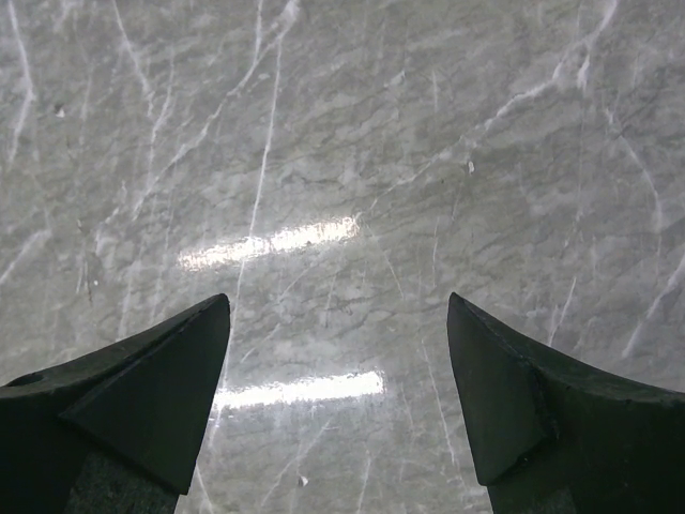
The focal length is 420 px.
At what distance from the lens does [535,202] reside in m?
0.279

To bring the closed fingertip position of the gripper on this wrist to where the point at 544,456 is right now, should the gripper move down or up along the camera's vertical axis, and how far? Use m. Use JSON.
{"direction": "down", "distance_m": 0.018}

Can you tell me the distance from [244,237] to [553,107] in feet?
0.788

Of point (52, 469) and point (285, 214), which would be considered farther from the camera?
point (285, 214)

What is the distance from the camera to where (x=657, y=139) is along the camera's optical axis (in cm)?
26.1

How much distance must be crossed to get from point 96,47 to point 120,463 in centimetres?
40.8

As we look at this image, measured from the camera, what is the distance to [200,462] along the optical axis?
341mm

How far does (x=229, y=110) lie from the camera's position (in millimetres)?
336

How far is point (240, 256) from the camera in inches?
13.09

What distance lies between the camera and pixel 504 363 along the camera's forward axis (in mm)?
92

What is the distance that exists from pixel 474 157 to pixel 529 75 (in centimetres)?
6.5

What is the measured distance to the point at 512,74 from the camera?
0.927 feet

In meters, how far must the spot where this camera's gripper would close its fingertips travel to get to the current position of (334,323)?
0.167

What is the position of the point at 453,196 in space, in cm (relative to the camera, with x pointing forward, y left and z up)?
(29.2, -7.1, 4.1)

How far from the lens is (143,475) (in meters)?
0.089

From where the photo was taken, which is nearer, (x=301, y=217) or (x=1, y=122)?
(x=301, y=217)

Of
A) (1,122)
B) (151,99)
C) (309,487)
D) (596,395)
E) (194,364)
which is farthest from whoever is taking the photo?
(1,122)

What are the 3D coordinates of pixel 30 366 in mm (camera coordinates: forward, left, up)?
(386, 298, -104)

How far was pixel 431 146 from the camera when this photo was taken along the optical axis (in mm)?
296

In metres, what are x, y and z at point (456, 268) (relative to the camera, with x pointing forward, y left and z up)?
(0.291, -0.073, -0.009)

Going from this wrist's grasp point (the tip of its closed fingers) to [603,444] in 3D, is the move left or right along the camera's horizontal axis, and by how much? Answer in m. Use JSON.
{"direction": "right", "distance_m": 0.039}

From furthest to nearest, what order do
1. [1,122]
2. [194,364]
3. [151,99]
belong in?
[1,122], [151,99], [194,364]

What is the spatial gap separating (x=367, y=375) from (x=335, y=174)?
150 mm

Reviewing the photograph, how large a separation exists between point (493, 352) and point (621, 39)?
27.2 centimetres

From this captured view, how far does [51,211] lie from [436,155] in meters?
0.345

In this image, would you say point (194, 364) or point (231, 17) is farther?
point (231, 17)

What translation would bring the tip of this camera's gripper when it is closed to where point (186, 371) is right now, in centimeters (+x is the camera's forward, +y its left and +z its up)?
(-3.8, 3.8, -1.2)
